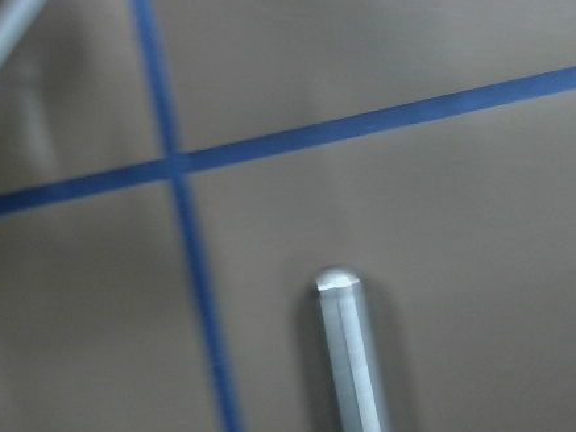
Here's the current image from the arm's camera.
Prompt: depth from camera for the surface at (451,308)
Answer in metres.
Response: 0.271 metres.

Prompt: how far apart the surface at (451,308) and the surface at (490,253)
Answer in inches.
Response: 1.2 inches.

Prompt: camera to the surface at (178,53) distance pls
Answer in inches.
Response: 11.1 inches.

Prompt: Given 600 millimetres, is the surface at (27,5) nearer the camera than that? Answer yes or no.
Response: Yes.

